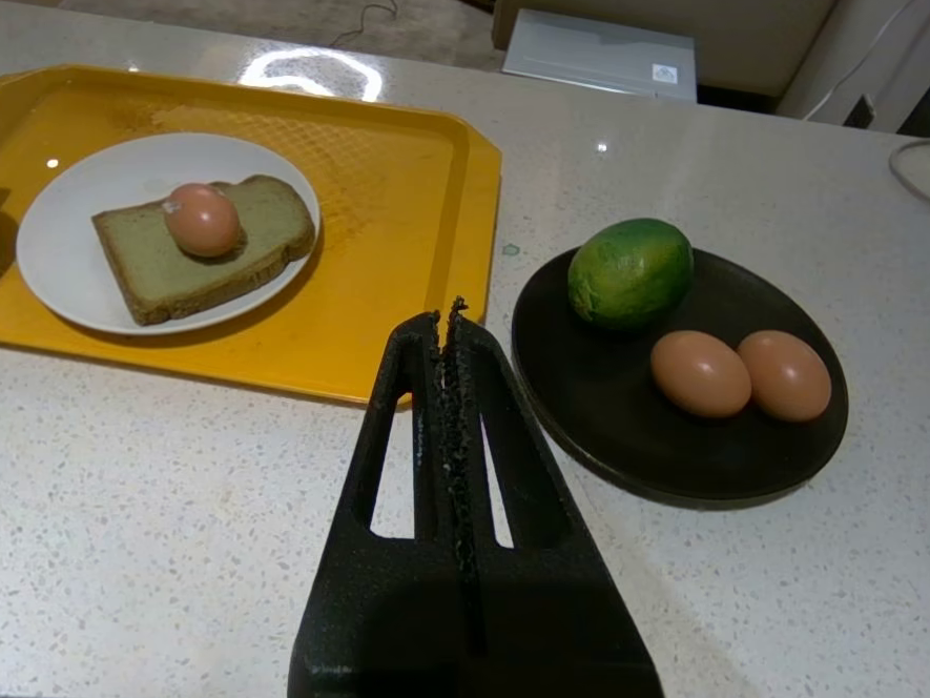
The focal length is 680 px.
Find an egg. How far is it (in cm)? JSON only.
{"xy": [701, 377], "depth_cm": 37.8}
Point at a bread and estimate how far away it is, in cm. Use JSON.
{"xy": [173, 283], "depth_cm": 42.0}
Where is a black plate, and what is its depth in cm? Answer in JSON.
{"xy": [734, 462], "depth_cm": 37.7}
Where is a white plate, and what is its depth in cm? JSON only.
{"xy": [131, 172], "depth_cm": 50.2}
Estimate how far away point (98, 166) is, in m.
0.500
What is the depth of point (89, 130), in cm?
55.4
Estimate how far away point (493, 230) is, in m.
0.457
